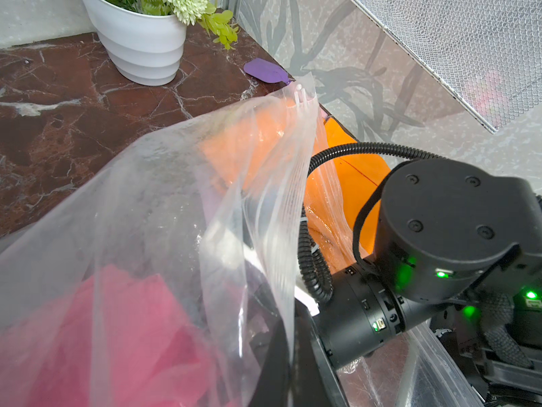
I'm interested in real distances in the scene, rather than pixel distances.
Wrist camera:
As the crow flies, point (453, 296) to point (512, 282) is 1.1 inches.
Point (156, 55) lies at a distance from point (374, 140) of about 18.7 inches.
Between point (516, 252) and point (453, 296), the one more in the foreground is point (516, 252).
